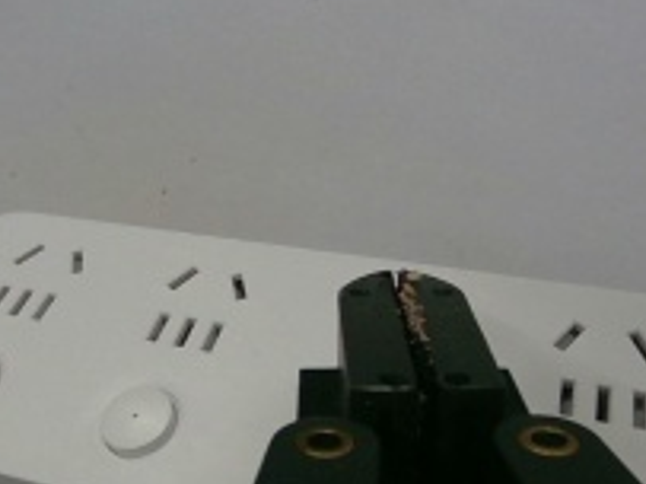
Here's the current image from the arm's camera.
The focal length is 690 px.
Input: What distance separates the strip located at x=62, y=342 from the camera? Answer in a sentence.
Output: From the lens, the strip located at x=62, y=342 is about 0.148 metres away.
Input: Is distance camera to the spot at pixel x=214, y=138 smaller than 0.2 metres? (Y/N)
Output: N
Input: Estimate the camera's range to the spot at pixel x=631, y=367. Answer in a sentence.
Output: The photo places the spot at pixel x=631, y=367 at a depth of 0.125 metres.
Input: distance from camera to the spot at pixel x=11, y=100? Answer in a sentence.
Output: Looking through the camera, the spot at pixel x=11, y=100 is about 0.279 metres away.
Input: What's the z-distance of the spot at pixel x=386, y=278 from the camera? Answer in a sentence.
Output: The estimated depth of the spot at pixel x=386, y=278 from the camera is 0.104 metres.
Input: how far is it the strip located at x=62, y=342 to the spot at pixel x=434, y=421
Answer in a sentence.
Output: The straight-line distance between the strip located at x=62, y=342 and the spot at pixel x=434, y=421 is 0.099 metres.
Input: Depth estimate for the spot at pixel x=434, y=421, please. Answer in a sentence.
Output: Measured from the camera, the spot at pixel x=434, y=421 is 0.075 metres away.
